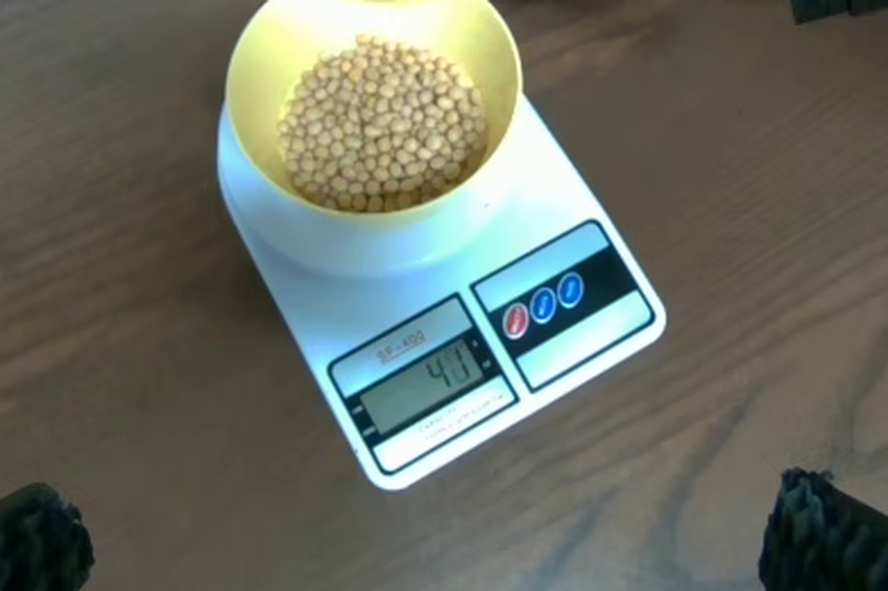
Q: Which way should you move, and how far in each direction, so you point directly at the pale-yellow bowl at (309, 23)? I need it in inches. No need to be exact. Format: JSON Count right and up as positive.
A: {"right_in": -2, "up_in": 1}
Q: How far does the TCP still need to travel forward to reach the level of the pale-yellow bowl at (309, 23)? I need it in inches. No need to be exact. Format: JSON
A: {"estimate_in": 11}
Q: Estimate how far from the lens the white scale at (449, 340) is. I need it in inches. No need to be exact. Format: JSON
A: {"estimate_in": 13}
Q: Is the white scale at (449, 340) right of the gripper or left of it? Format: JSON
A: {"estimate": "right"}
